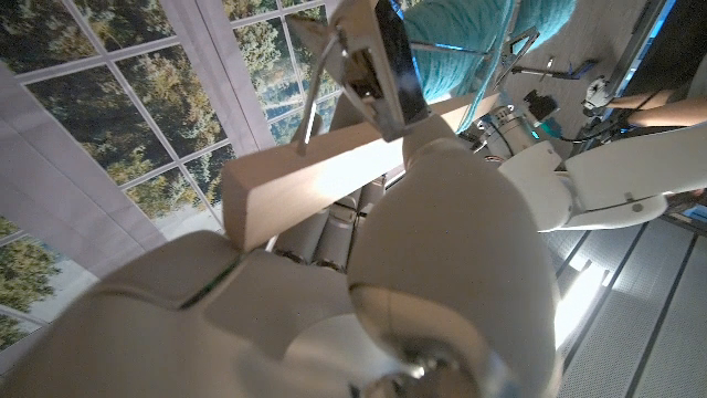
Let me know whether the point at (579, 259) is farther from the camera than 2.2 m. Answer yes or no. No.
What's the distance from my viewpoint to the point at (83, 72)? 0.411 m.
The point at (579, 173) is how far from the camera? 0.288 m.
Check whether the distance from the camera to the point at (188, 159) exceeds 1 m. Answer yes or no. No.
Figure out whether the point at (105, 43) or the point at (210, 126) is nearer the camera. The point at (105, 43).
